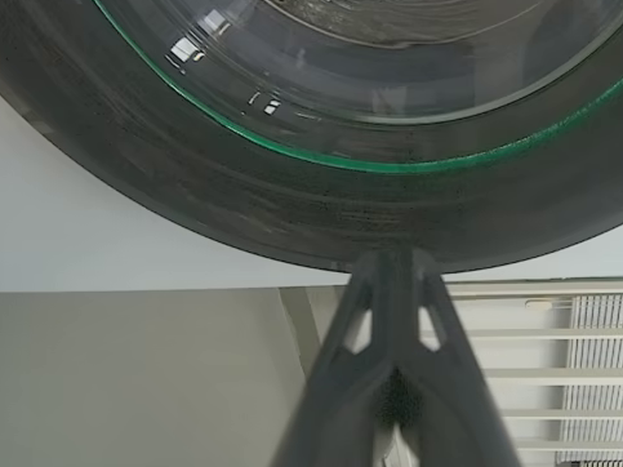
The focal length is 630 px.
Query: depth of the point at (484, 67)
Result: 0.40 meters
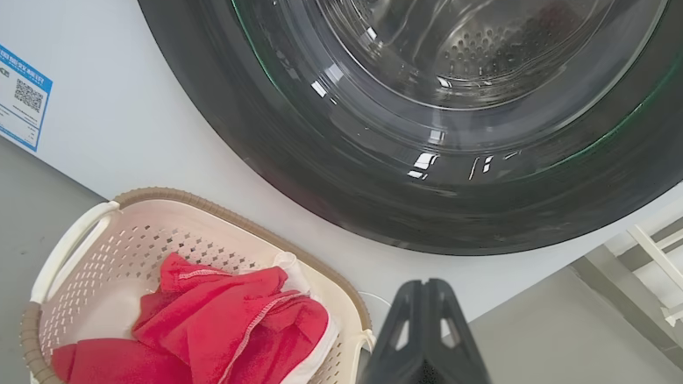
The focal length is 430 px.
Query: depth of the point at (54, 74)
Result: 0.45 meters
